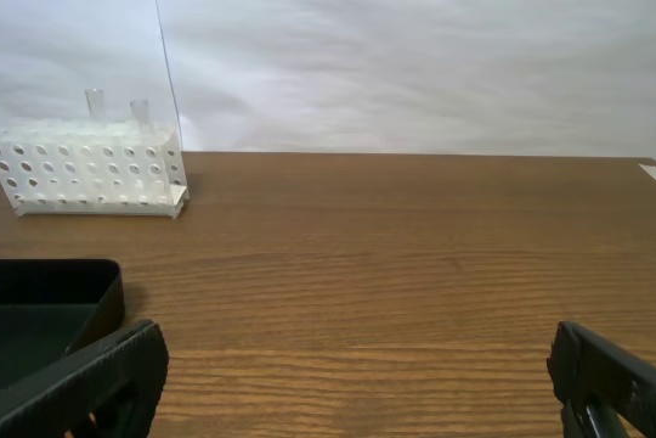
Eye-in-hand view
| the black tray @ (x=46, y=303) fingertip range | 34.2 cm |
